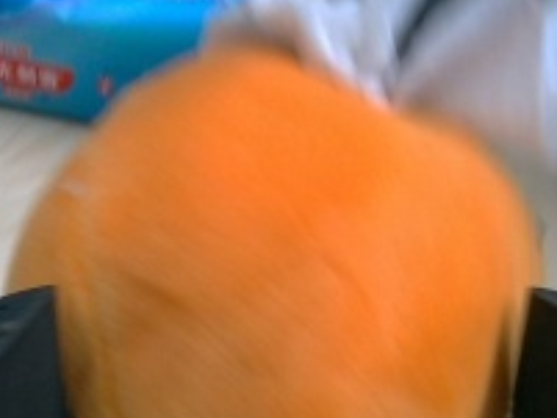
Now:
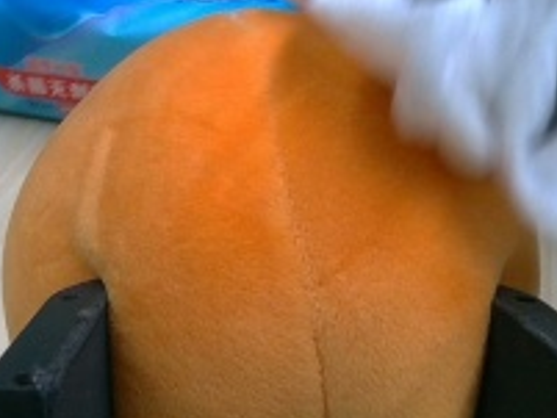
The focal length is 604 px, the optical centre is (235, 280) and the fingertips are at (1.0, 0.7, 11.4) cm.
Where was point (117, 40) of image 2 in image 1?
[70, 26]
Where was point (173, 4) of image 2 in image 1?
[130, 0]
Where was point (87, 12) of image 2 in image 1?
out of view
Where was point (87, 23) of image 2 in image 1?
[40, 7]
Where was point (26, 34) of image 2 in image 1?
out of view
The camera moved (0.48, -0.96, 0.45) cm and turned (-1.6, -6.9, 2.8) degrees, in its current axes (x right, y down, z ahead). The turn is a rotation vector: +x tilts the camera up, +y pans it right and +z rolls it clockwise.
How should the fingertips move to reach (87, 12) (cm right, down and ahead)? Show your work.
In image 1: out of view, so can't triangulate
Depth ≈ 23.5 cm
Right of the camera = (x - centre x) × depth / focal length = (87 - 235) × 23.5 / 604 = -5.8 cm
Down from the camera = (y - centre y) × depth / focal length = (12 - 280) × 23.5 / 604 = -10.4 cm
Offset = (right, down, depth) - fingertips = (-5.8, -10.4, 23.5) - (1.0, 0.7, 11.4) = (-6.8, -11.1, 12.1) cm
Would the fingertips close on that exact spot? no
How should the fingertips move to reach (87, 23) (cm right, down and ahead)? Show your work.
In image 1: (40, 7)
Lens distortion: small
Corrected for the turn = (40, 7) rotated by (1.6, 6.9, -2.8) degrees = (103, 4)
Shift in y = 4 - 23 = -19 px
Pixels from centre = 4 - 280 = -276 px
Depth = (focal length × move down - pixels from centre × move ahead) / shift = (604 × (-0.96) - (-276) × 0.45) / (-19) = (-579.84 - (-124.2)) / (-19) = -455.64 / (-19) = 24.0 cm
Right of the camera = (x - centre x) × depth / focal length = (87 - 235) × 24.0 / 604 = -5.9 cm
Down from the camera = (y - centre y) × depth / focal length = (23 - 280) × 24.0 / 604 = -10.2 cm
Offset = (right, down, depth) - fingertips = (-5.9, -10.2, 24.0) - (1.0, 0.7, 11.4) = (-6.9, -10.9, 12.6) cm
Would the fingertips close on that exact spot? no
